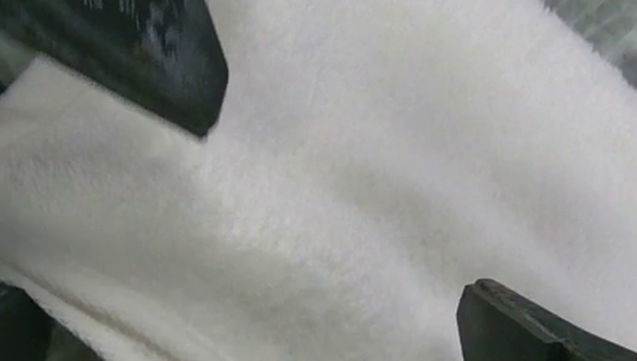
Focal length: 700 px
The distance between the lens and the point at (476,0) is 19.8 centimeters.
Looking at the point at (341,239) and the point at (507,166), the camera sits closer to the point at (341,239).
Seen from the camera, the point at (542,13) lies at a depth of 20.3 centimeters.
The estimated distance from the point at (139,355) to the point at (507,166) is 11.0 centimeters.
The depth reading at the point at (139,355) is 15.5 centimeters.
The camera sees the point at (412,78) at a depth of 19.2 centimeters.
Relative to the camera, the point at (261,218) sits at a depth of 16.4 centimeters.
